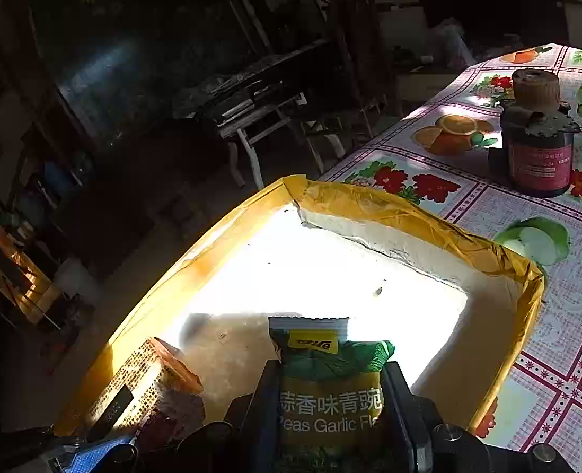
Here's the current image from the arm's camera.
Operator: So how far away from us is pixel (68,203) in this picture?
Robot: Pixel (68,203) has a depth from the camera of 219.5 cm.
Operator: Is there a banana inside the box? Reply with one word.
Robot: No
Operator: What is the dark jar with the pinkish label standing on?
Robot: The patterned tablecloth
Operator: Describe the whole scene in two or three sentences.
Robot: A gripper holds a green snack packet over an open box with a white inside and yellow edges, lit by bright sunlight. The box is on a table covered with a fruit-and-flower patterned cloth, where a dark bottle or jar also stands. The background on the left is dim and cluttered, with what looks like wooden furniture.
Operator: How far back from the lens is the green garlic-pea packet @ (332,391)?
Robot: The green garlic-pea packet @ (332,391) is at a depth of 10.2 cm.
